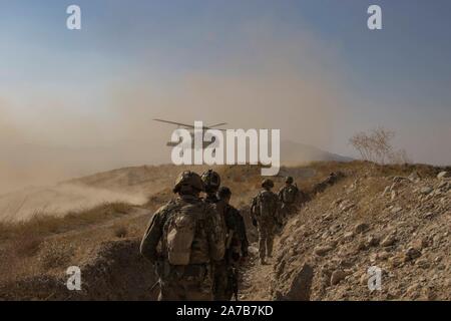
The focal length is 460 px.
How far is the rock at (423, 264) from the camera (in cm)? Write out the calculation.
Edges: (415, 264), (430, 264)
Real size ≈ 22.7 cm
Size in the image = 430 - 415 = 15 px
Distance = focal length * real size / size in the image = 460 * 22.7 / 15 = 696.1 cm
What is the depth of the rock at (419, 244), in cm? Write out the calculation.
Edges: (412, 247), (428, 240)
Real size ≈ 28.3 cm
Size in the image = sqrt((428 - 412)^2 + (247 - 240)^2) = 17 px
Distance = focal length * real size / size in the image = 460 * 28.3 / 17 = 765.8 cm
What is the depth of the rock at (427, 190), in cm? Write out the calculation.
Edges: (420, 190), (433, 189)
Real size ≈ 27.8 cm
Size in the image = sqrt((433 - 420)^2 + (190 - 189)^2) = 13 px
Distance = focal length * real size / size in the image = 460 * 27.8 / 13 = 983.7 cm
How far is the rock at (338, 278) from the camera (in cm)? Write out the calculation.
Edges: (330, 283), (346, 272)
Real size ≈ 33.8 cm
Size in the image = sqrt((346 - 330)^2 + (283 - 272)^2) = 19 px
Distance = focal length * real size / size in the image = 460 * 33.8 / 19 = 818.3 cm
